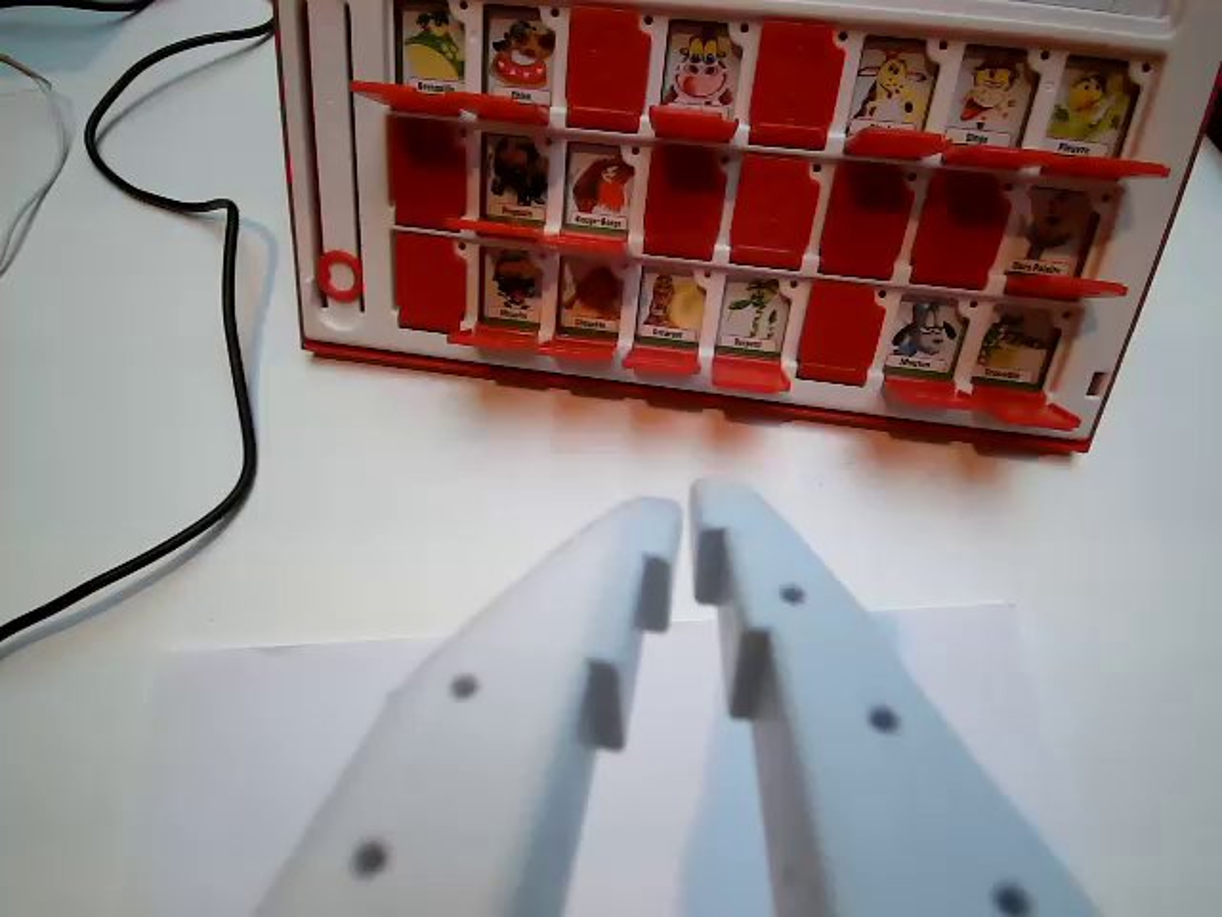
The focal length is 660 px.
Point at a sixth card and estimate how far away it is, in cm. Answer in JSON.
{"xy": [892, 86], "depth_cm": 21.7}
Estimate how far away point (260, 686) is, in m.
0.215
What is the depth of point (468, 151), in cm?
24.0
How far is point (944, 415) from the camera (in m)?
0.252
